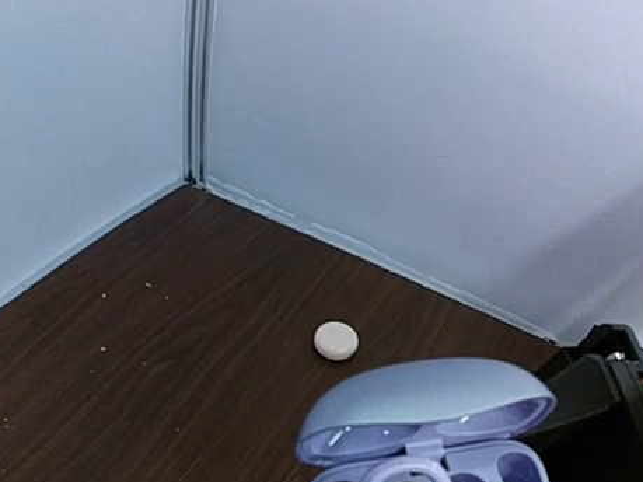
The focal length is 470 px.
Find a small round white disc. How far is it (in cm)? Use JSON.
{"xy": [336, 341], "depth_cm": 52.0}
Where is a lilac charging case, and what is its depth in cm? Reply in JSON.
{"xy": [451, 411], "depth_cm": 9.7}
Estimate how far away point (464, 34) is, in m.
0.50
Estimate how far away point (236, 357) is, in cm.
49.7
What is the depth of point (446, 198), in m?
0.64
